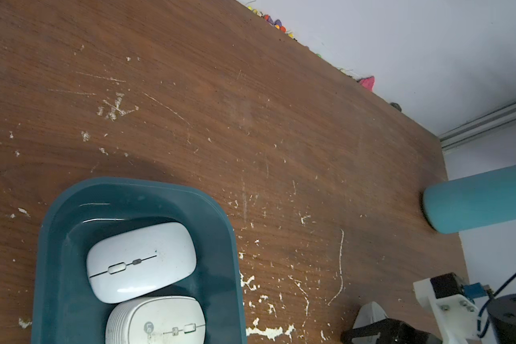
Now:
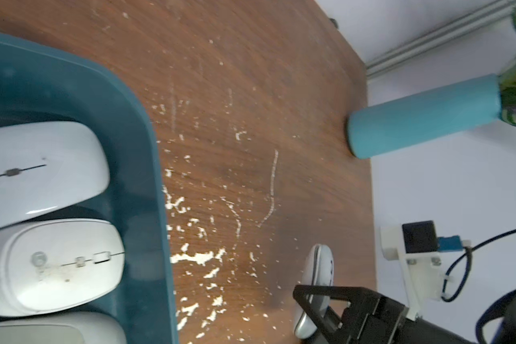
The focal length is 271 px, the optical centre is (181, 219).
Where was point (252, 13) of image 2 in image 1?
[311, 116]
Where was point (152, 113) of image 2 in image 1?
[229, 208]
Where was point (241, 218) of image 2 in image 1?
[309, 296]
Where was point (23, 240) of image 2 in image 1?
[140, 312]
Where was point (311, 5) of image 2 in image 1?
[369, 96]
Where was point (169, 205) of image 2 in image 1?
[242, 283]
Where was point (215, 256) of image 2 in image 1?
[284, 332]
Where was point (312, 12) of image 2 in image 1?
[370, 102]
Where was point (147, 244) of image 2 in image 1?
[225, 318]
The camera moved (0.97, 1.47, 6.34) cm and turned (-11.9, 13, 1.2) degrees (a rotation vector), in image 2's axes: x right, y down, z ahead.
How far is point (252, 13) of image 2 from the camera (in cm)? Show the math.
In image 1: (311, 116)
Lens distortion: small, but non-square pixels can throw off triangulation
Depth by eye ~ 39.0 cm
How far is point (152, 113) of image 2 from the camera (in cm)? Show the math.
In image 1: (229, 208)
Lens distortion: small, but non-square pixels can throw off triangulation
Depth by eye ~ 27.0 cm
